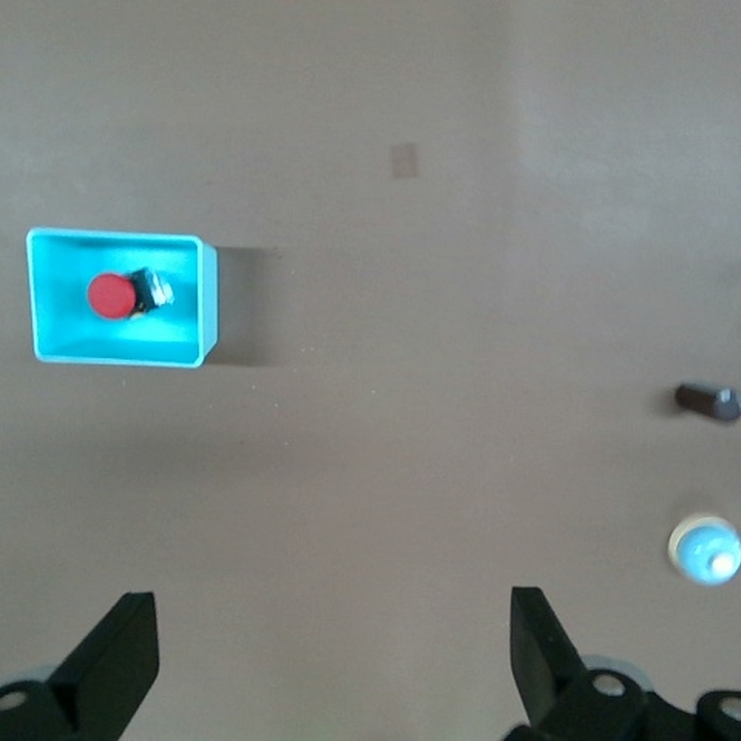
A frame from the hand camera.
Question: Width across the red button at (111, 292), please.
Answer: 38 millimeters

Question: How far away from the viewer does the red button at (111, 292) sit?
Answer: 483 millimeters

